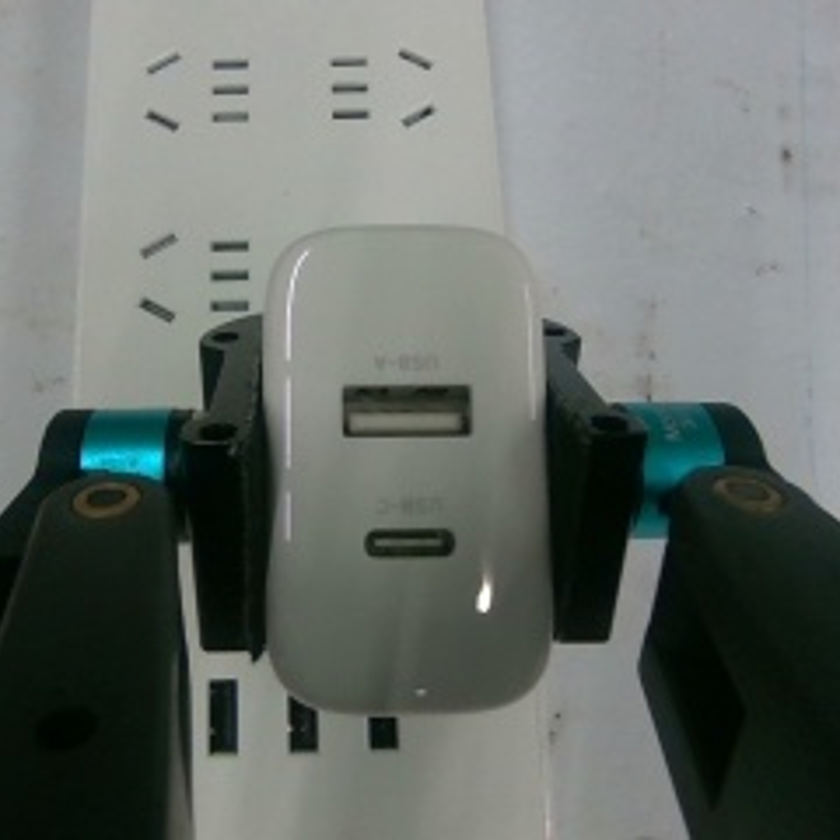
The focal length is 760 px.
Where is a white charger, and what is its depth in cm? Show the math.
Position in the image: (407, 596)
Edge pixels: (403, 228), (410, 711)
Apparent size = √((410 - 403)² + (711 - 228)²) = 483 px
Real size ≈ 6.2 cm
Distance from the camera = focal length · real size / apparent size = 760 · 6.2 / 483 = 9.8 cm
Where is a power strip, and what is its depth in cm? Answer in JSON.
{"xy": [288, 117], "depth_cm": 15.8}
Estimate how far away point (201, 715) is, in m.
0.13
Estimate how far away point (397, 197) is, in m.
0.15
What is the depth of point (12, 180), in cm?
18.7
